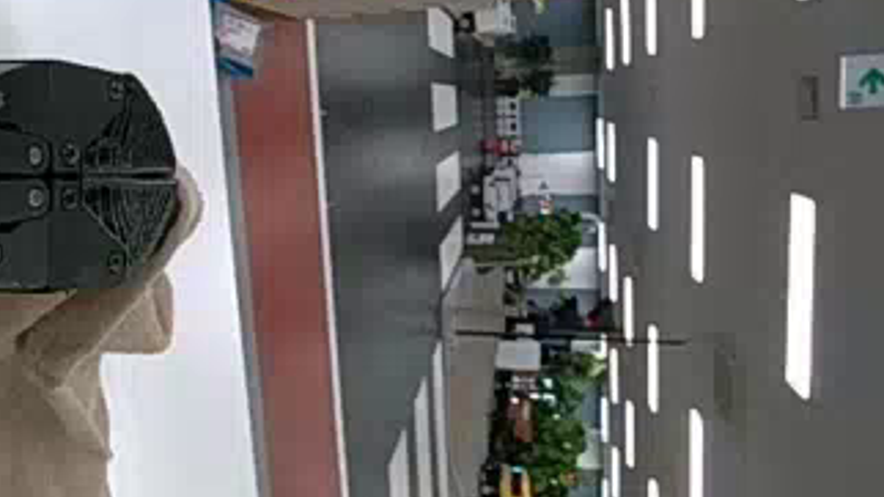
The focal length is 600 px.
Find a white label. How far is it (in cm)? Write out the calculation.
Pixel: (871, 81)
Endpoints: (874, 56), (874, 108)
Size in the image = 108 - 56 = 52 px
True size: about 22.0 cm
Distance = focal length * true size / size in the image = 600 * 22.0 / 52 = 253.8 cm
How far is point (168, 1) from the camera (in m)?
0.555
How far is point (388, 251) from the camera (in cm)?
465.7
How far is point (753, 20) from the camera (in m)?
4.333
